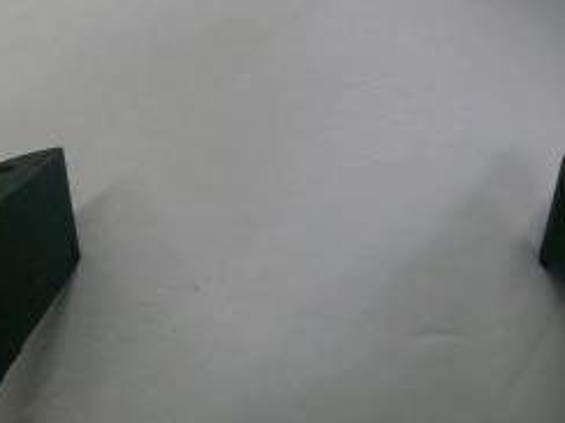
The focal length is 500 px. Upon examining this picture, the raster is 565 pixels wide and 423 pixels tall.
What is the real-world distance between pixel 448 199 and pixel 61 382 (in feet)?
0.262

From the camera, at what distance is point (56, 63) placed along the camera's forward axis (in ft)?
0.364

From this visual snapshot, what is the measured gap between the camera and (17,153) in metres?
0.102

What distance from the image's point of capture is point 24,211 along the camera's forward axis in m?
0.072

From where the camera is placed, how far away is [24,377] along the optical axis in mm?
86

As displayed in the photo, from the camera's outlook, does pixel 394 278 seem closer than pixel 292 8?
Yes

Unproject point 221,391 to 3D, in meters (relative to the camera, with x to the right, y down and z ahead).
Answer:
(-0.010, 0.031, 0.087)

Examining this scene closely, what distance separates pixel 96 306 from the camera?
91 millimetres

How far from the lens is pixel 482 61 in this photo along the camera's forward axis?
0.117m

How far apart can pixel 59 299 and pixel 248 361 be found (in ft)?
0.119

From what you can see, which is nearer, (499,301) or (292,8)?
(499,301)

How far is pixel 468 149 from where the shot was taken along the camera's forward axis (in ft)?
0.354

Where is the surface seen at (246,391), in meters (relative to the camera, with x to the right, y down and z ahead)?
(-0.006, 0.031, 0.087)

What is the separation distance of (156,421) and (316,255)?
4.0 centimetres

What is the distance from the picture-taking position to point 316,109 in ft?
0.359

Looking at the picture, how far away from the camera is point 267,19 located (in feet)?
0.389

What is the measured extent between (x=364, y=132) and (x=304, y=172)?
16 mm

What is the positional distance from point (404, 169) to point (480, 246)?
0.021 meters

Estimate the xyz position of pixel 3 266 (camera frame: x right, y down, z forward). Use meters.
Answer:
(-0.038, 0.007, 0.067)

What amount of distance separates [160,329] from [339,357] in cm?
3.2
